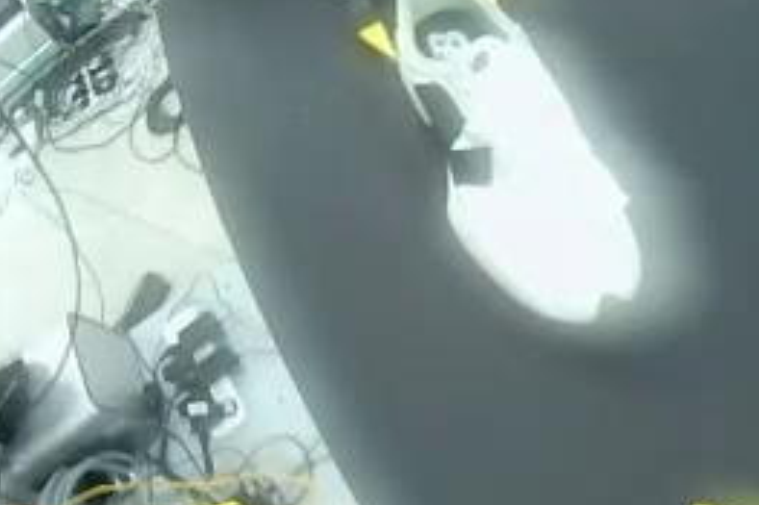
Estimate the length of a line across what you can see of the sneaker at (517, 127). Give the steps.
Real size ≈ 9.3 cm
Endpoints: (448, 171), (565, 97)
Apparent size = sqrt((565 - 448)^2 + (171 - 97)^2) = 138 px
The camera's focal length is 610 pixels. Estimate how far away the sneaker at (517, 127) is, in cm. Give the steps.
Distance = focal length * real size / apparent size = 610 * 9.3 / 138 = 41.1 cm
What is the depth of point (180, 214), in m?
1.404
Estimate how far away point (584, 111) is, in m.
0.469
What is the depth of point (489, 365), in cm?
42.3
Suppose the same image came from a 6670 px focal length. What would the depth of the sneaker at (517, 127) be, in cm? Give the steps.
Distance = focal length * real size / apparent size = 6670 * 9.3 / 138 = 449.5 cm
